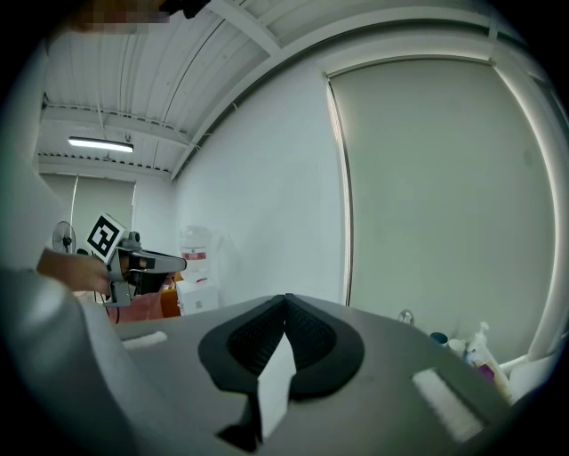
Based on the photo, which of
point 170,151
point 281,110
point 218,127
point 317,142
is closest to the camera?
point 317,142

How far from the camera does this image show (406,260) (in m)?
0.49

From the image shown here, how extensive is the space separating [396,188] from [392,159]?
154 millimetres

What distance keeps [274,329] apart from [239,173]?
1.14 meters

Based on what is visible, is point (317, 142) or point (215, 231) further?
point (215, 231)

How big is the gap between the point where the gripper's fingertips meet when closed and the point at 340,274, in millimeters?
533

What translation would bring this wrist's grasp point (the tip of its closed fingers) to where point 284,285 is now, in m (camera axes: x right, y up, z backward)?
(0.001, -0.264, -0.615)

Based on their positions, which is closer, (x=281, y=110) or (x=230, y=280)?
(x=281, y=110)

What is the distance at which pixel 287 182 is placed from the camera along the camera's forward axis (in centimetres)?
74.2

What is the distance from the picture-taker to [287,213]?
0.73 metres

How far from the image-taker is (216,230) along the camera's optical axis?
1195mm

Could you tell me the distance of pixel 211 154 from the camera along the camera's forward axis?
1456mm

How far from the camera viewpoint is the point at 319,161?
0.64 m

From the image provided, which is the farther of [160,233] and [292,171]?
[160,233]

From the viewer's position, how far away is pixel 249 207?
0.93m

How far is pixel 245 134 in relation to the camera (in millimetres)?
1027

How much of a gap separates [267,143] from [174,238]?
3094 millimetres

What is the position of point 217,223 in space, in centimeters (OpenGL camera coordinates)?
(-64.7, 5.5, -120.6)

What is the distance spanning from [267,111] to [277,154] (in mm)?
495

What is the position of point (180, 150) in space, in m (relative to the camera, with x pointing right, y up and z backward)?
(-1.934, 1.446, -1.923)

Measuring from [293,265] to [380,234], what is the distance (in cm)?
46.4

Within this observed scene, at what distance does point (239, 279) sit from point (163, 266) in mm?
851

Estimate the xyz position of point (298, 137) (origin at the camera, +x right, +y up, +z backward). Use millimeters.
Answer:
(78, 544, -712)

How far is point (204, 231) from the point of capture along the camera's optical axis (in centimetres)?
101.5

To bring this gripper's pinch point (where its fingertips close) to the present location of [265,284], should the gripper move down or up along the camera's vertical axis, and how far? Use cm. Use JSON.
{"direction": "down", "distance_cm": 29.8}

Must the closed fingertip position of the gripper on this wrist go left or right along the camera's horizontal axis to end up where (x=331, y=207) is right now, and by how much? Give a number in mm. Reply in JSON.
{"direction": "right", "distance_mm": 219}

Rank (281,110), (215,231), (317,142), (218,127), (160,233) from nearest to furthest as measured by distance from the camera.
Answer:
1. (317,142)
2. (281,110)
3. (215,231)
4. (218,127)
5. (160,233)
